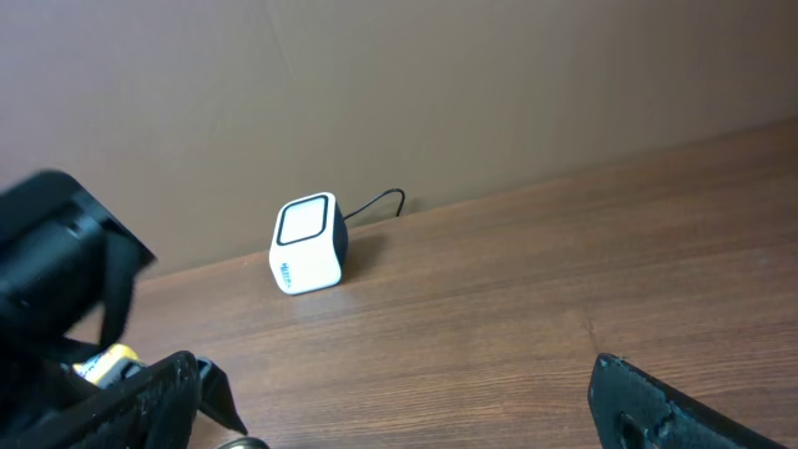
distance left right from fingers to the white barcode scanner at 312,238? Answer: 10.7cm to the left
Ignoring left-right and up-down, how far ahead of the fingers along the tool axis is the white barcode scanner at 312,238? Answer: 38.3cm
